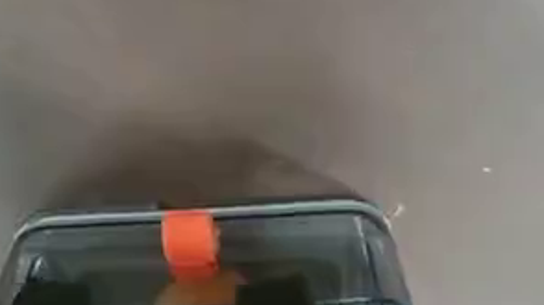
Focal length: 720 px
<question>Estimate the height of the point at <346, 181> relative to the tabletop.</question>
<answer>It's 0 millimeters up.</answer>
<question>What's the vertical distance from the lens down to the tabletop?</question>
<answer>The camera is at 188 millimeters.</answer>
